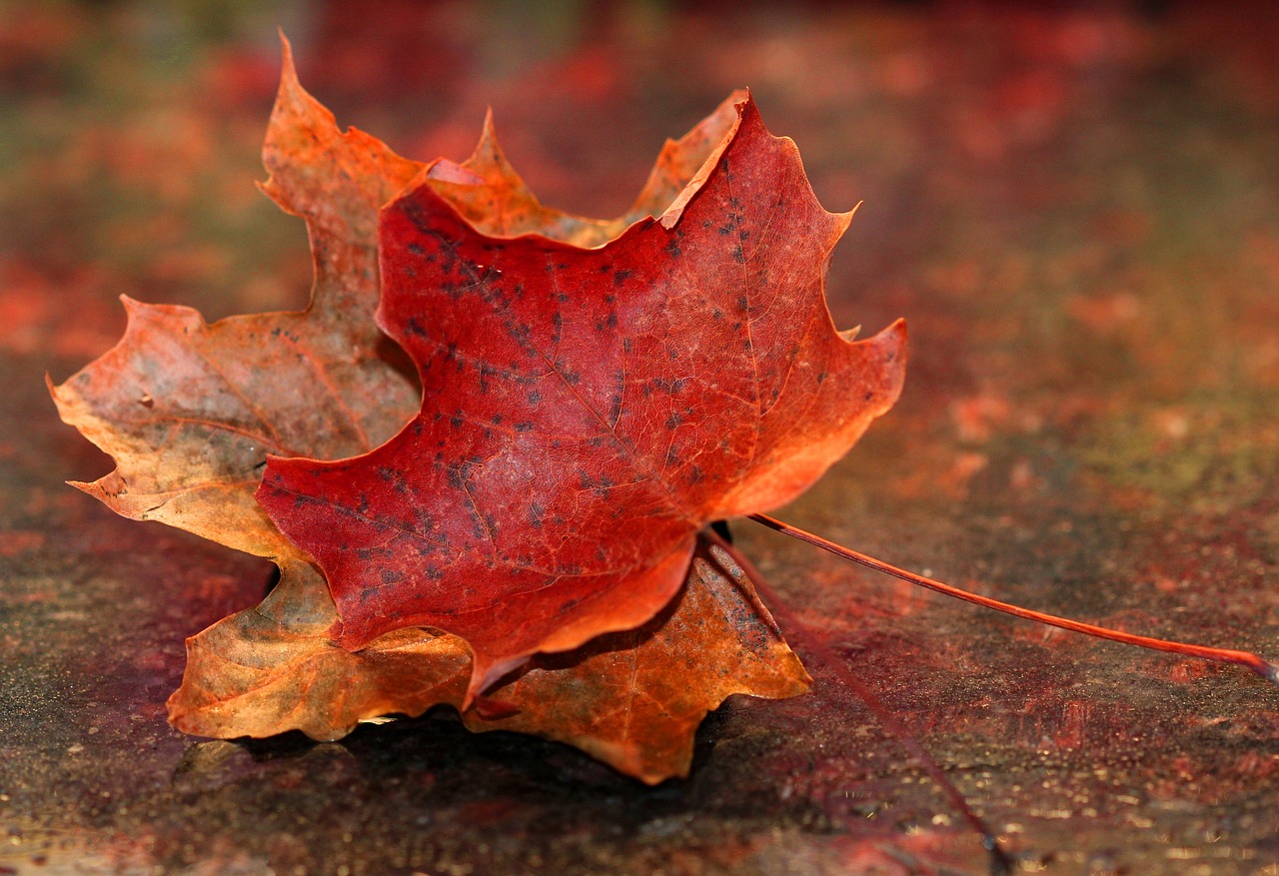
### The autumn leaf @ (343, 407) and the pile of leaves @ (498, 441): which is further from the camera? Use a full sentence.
In terms of distance to the camera, between the autumn leaf @ (343, 407) and the pile of leaves @ (498, 441) the larger belongs to the autumn leaf.

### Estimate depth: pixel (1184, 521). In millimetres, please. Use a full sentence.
The camera is separated from pixel (1184, 521) by 324 millimetres.

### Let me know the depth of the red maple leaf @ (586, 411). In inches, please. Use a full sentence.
Measured from the camera, the red maple leaf @ (586, 411) is 9.7 inches away.

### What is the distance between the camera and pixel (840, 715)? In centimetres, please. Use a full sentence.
Looking through the camera, pixel (840, 715) is about 26.0 centimetres away.

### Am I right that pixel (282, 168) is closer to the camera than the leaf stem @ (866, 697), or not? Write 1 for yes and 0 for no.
0

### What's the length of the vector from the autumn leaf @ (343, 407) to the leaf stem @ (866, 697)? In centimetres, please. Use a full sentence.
The straight-line distance between the autumn leaf @ (343, 407) and the leaf stem @ (866, 697) is 9.3 centimetres.

